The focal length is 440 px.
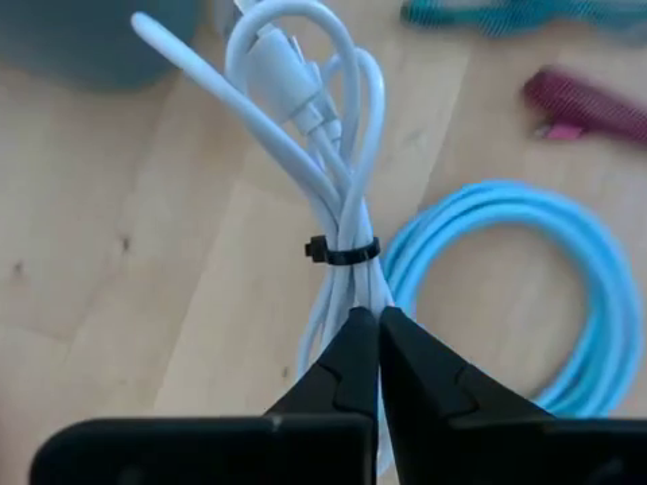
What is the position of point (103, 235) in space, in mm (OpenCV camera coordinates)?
(-108, -4, 216)

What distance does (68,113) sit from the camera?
21.9cm

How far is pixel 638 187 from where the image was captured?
0.240 metres

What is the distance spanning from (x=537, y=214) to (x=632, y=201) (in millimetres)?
72

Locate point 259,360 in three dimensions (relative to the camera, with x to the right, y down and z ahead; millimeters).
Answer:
(-32, 59, 218)

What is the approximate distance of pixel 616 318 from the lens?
0.714 feet

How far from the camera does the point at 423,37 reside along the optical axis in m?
0.236

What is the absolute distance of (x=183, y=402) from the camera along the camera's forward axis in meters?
0.214

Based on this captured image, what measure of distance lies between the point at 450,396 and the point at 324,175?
6.6 centimetres

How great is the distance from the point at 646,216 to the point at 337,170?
0.219 metres

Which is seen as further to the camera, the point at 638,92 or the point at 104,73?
the point at 638,92

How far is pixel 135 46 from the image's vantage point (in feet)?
0.714

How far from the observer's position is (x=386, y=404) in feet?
0.300

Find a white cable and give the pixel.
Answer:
(329, 202)

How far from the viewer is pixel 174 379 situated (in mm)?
215

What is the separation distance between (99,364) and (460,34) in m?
0.254

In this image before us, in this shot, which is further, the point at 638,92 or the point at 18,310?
the point at 638,92
